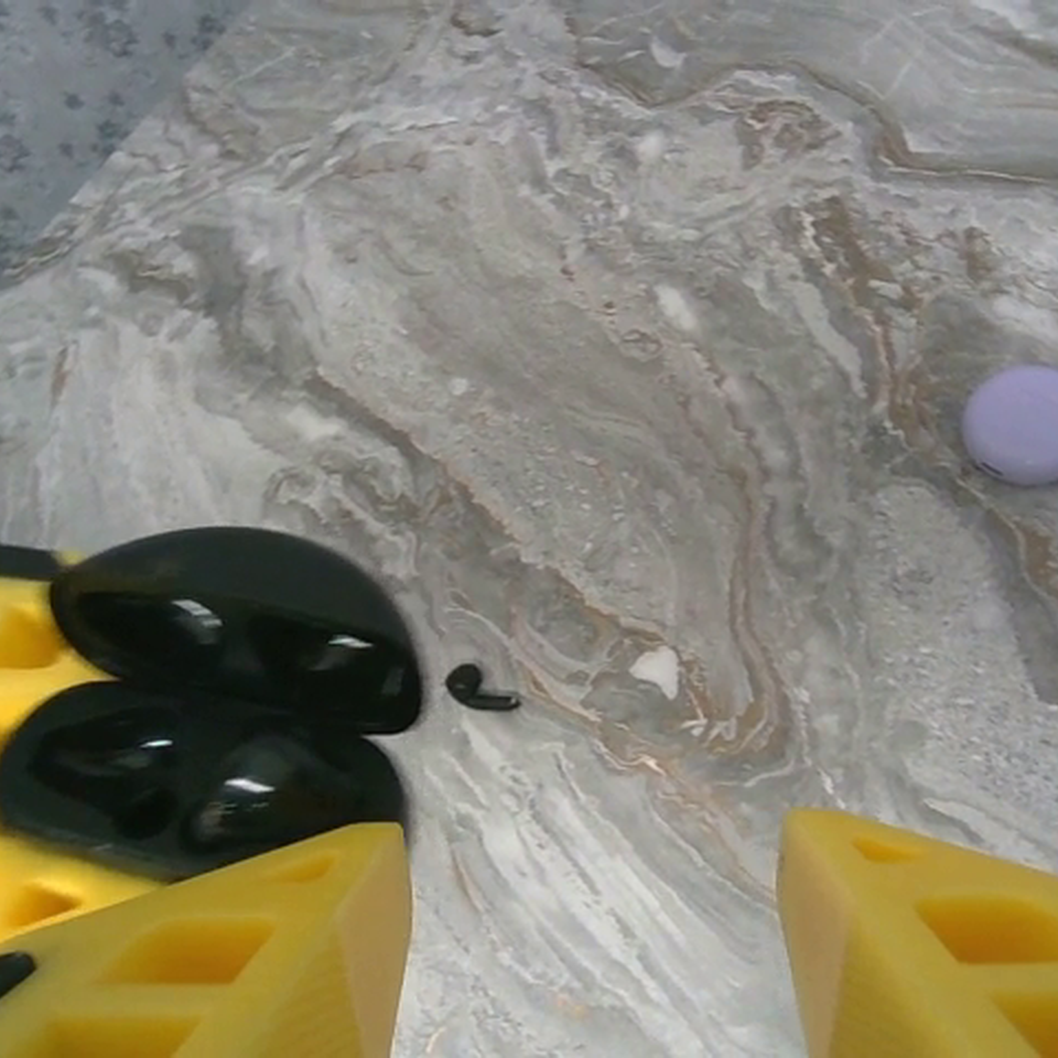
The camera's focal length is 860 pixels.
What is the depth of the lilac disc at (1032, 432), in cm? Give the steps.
Real size ≈ 4.9 cm
Endpoints: (1032, 366), (1032, 486)
Size in the image = 486 - 366 = 120 px
Distance from the camera = focal length * real size / size in the image = 860 * 4.9 / 120 = 35.1 cm
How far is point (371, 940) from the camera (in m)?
0.080
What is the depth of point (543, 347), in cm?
42.9
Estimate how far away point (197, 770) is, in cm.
10.1
